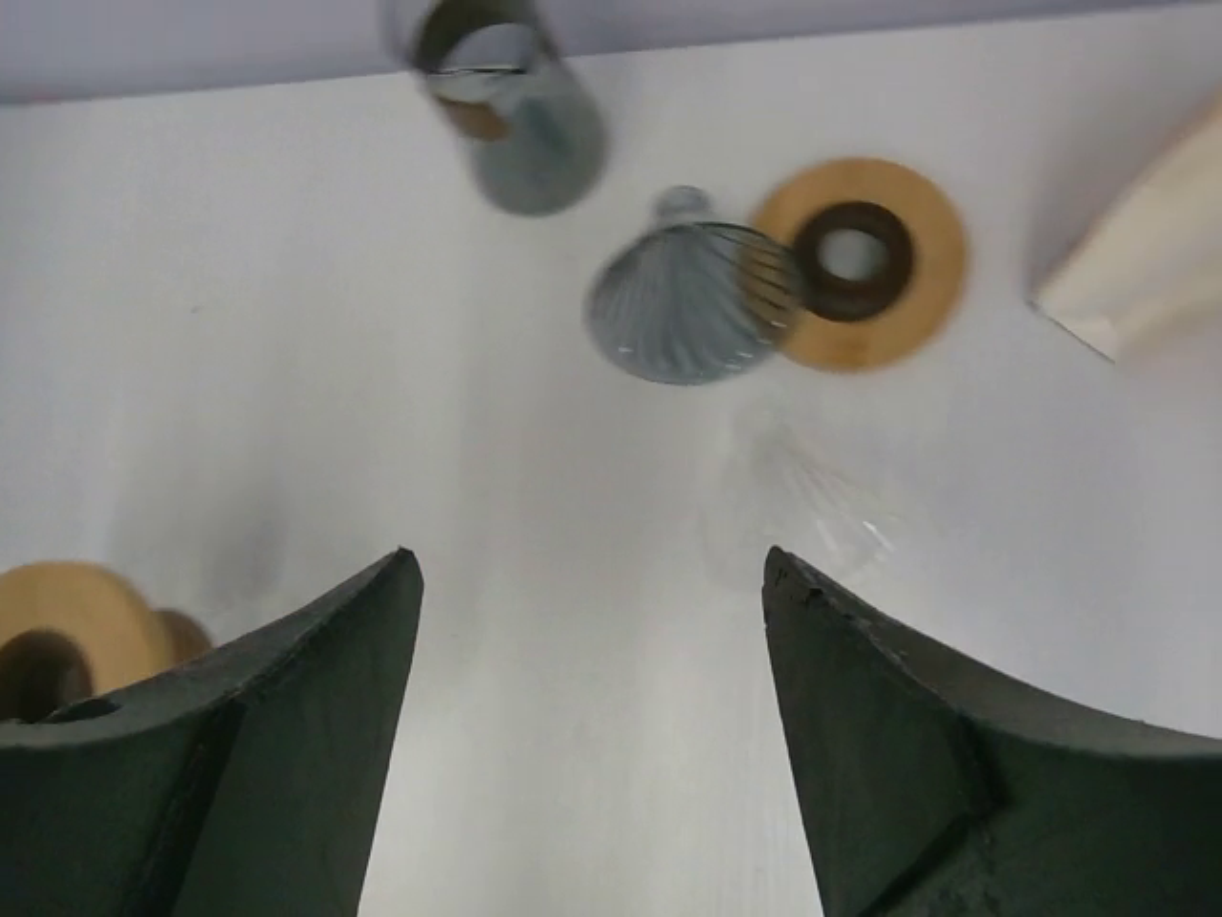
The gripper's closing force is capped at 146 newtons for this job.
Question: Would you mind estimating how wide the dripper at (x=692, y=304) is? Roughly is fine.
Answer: around 0.10 m

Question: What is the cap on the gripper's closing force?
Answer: 146 newtons

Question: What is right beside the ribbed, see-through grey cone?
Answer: a tan ring with a dark inner ring

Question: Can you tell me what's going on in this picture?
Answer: Two dark gripper fingers reach over a white surface holding a ribbed see-through cone, a tan ring with a dark centre, a clear greyish container and a few other items.

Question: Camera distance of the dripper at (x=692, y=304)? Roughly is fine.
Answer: around 0.42 m

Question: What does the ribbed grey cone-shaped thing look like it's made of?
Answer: It looks like clear, grey-tinted plastic or glass.

